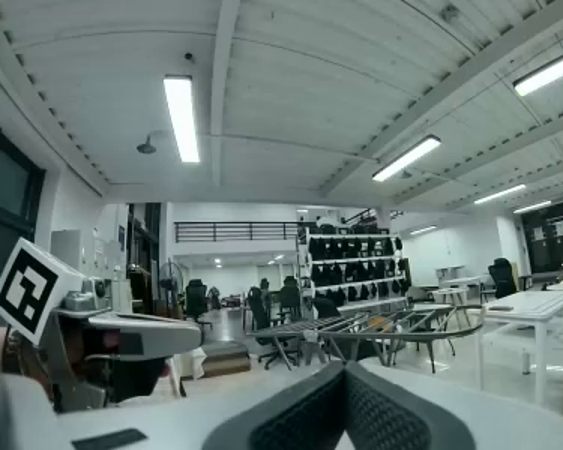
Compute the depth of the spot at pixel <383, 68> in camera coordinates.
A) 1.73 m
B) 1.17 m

A

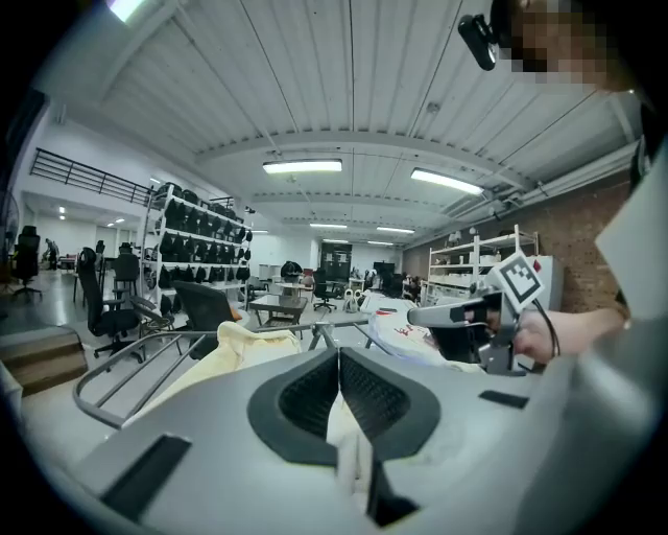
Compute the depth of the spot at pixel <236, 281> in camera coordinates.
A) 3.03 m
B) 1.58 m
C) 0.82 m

A

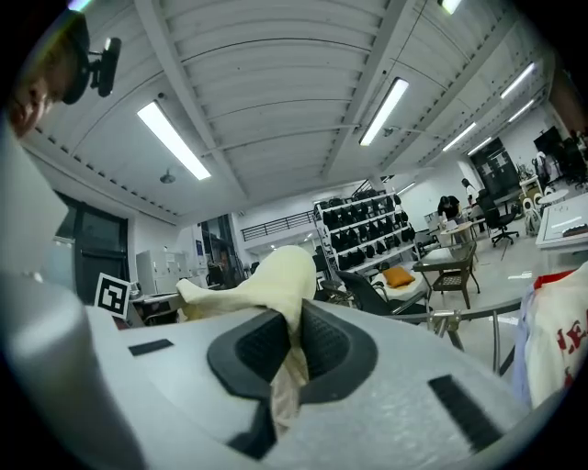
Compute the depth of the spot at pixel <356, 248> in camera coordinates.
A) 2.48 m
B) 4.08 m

A

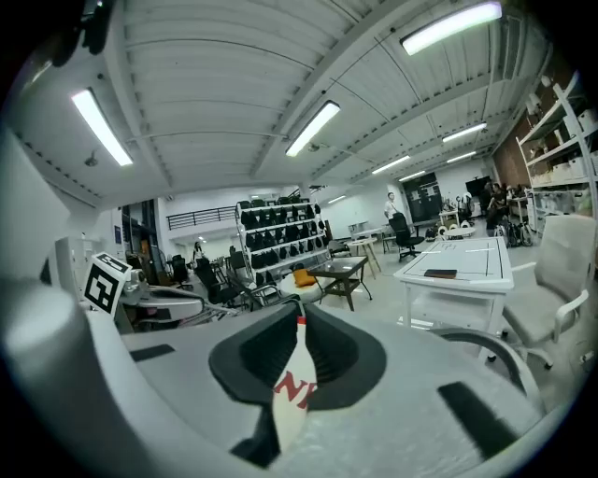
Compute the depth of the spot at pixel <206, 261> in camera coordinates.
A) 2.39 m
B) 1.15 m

A

